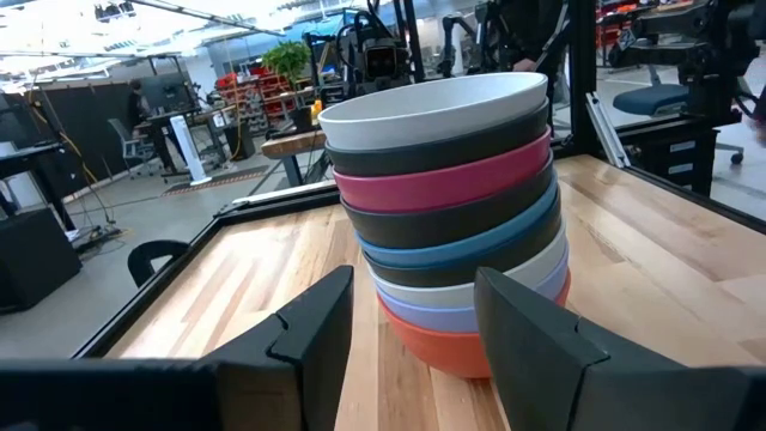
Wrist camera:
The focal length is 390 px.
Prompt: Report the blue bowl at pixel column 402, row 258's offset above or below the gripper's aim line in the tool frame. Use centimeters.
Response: down 5.0

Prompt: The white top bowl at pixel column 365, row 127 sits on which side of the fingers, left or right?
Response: left

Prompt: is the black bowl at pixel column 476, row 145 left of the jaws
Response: no

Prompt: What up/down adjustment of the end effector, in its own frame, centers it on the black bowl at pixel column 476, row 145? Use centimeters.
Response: up 2.2

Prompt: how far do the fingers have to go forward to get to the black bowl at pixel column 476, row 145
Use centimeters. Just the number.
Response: 10.6

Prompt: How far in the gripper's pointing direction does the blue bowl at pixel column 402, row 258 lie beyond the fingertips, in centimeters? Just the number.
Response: 12.3

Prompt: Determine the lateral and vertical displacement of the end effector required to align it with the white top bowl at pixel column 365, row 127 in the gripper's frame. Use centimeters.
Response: left 2.1, up 3.1

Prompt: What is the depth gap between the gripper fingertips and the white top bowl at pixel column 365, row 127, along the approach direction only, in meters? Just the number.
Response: 0.114

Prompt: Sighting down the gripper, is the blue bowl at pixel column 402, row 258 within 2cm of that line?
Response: no

